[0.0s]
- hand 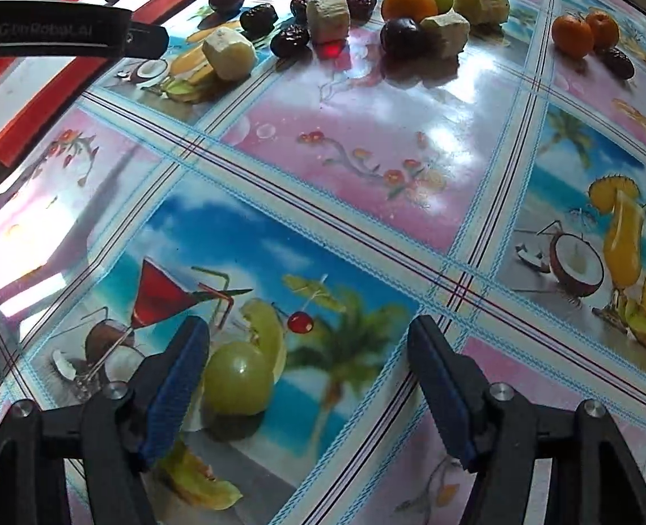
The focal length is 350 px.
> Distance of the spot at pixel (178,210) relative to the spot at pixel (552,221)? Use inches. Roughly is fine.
7 inches
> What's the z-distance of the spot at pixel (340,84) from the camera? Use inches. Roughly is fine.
7 inches
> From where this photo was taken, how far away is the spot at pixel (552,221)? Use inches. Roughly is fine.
5 inches
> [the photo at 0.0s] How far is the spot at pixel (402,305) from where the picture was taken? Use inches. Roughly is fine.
5 inches
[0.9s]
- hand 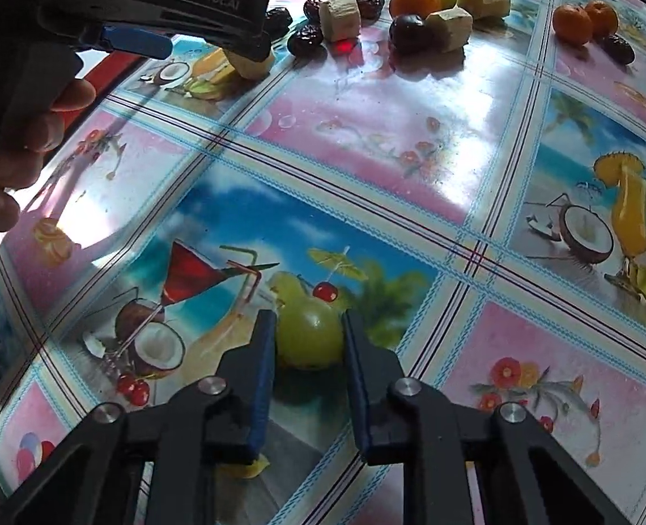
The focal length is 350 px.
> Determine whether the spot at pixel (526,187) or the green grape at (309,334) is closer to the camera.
the green grape at (309,334)
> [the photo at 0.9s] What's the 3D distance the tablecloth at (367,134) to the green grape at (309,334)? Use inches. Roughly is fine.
4 inches
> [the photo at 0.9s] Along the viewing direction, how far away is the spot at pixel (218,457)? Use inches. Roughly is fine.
3 inches
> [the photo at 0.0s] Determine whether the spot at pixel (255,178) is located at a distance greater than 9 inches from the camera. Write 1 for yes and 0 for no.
0
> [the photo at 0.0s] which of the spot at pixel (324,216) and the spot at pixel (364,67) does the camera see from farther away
the spot at pixel (364,67)
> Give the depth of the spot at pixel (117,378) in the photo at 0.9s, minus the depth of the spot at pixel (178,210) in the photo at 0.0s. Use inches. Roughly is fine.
-1 inch
